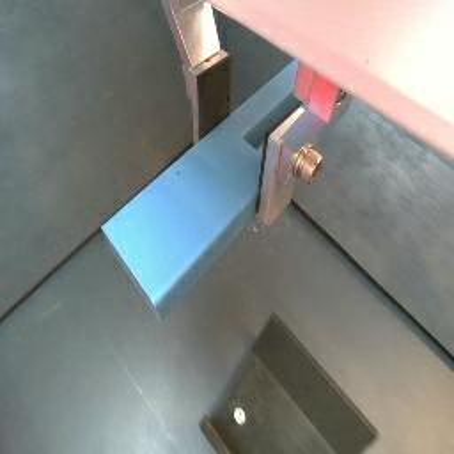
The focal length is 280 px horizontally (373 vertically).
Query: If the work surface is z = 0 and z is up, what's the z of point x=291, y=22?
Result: 266 millimetres.
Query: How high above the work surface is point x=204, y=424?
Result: 69 millimetres.
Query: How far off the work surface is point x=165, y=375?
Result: 0 millimetres.
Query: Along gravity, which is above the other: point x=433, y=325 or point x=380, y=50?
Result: Point x=380, y=50.
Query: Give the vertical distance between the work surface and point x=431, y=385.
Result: 0 millimetres.
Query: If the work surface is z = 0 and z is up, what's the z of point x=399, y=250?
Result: 36 millimetres.
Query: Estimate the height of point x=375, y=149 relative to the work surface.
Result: 75 millimetres.
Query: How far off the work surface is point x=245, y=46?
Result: 74 millimetres.
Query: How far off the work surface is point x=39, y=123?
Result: 88 millimetres.
